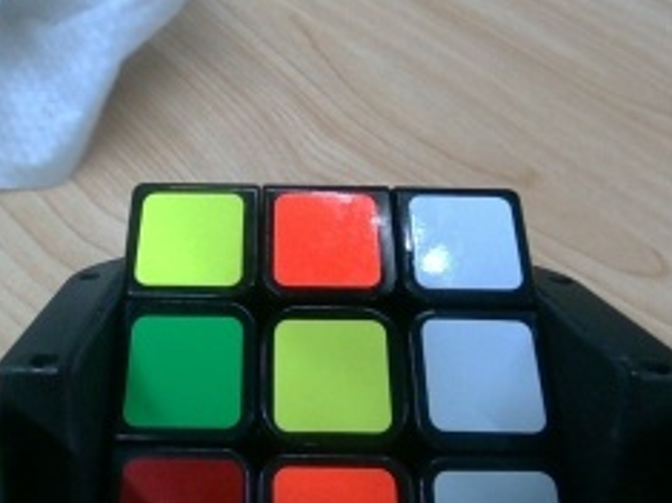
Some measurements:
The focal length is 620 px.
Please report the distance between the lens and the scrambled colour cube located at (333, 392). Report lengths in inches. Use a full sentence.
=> The scrambled colour cube located at (333, 392) sits 2.8 inches from the camera.
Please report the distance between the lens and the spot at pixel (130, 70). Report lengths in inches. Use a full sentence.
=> The spot at pixel (130, 70) sits 7.5 inches from the camera.
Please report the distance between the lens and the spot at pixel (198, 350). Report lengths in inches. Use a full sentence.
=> The spot at pixel (198, 350) sits 2.8 inches from the camera.
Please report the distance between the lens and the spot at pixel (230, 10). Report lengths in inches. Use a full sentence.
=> The spot at pixel (230, 10) sits 8.4 inches from the camera.
